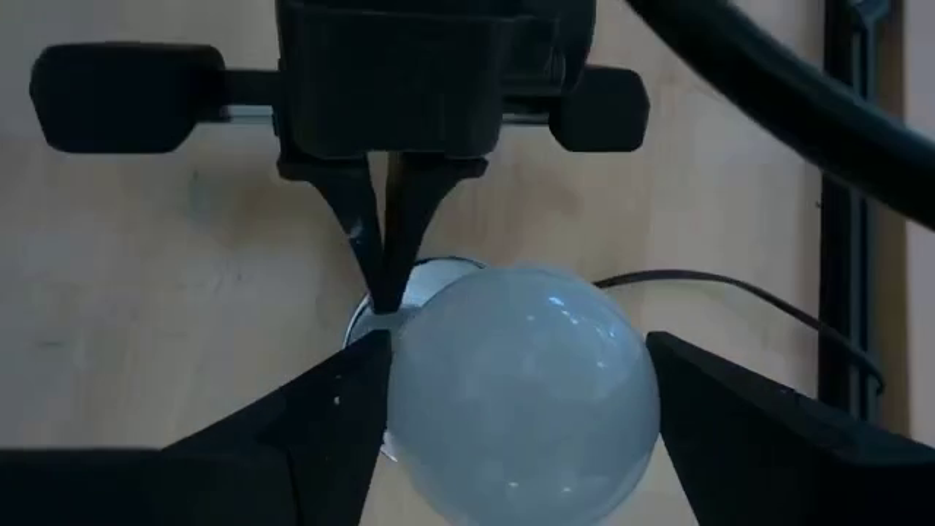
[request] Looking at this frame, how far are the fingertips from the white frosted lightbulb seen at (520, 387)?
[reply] It's 0.017 m.
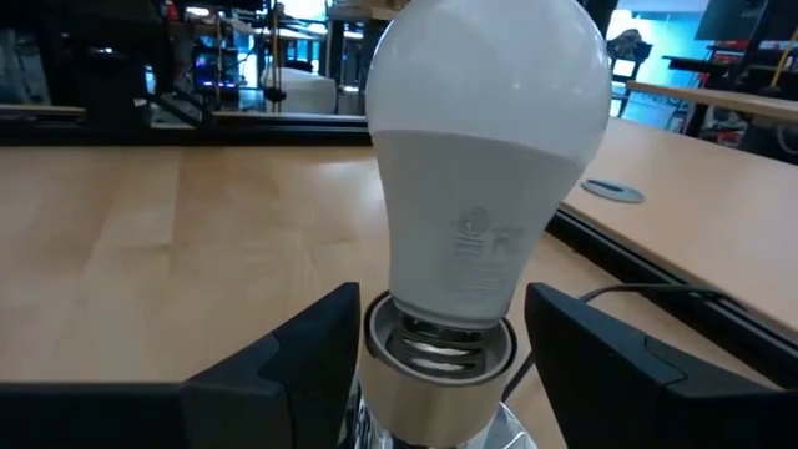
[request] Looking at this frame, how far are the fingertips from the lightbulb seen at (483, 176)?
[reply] It's 0.042 m.
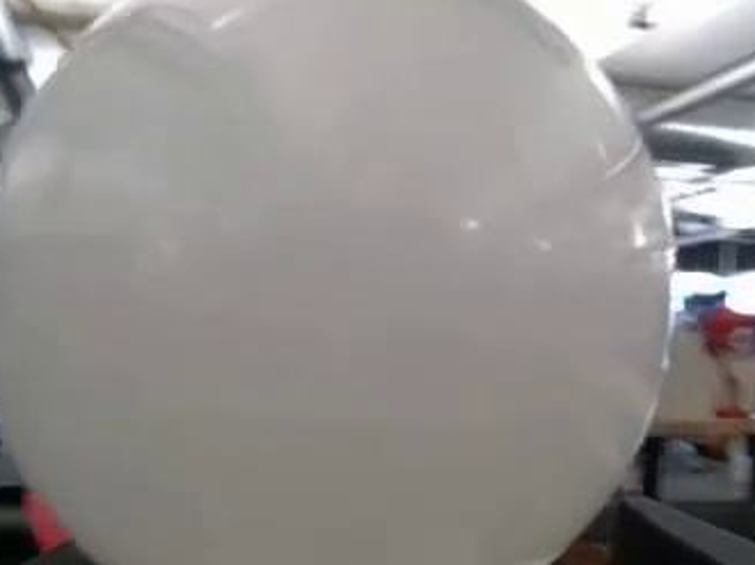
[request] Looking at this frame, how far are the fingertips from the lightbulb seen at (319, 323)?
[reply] It's 0.054 m.
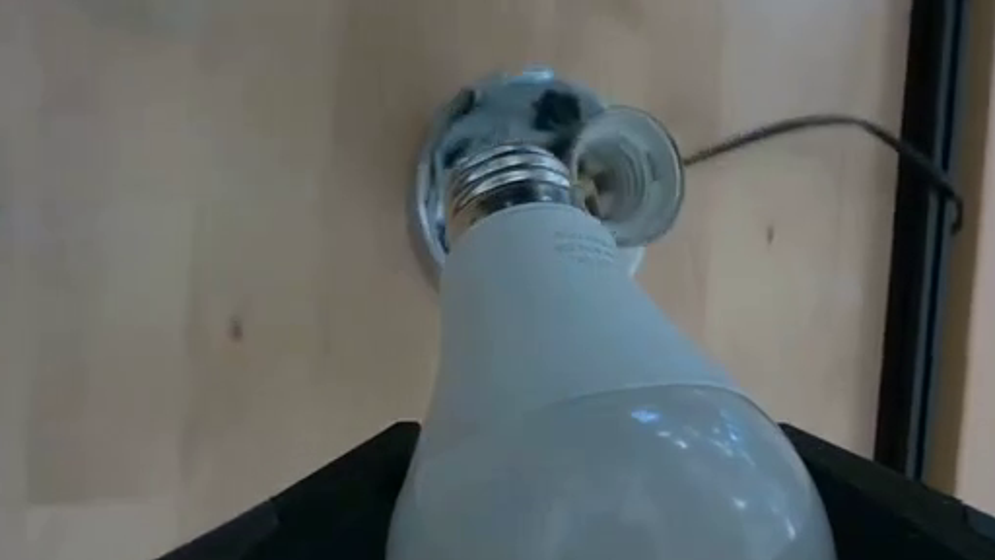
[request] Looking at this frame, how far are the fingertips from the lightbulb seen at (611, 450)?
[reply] It's 0.041 m.
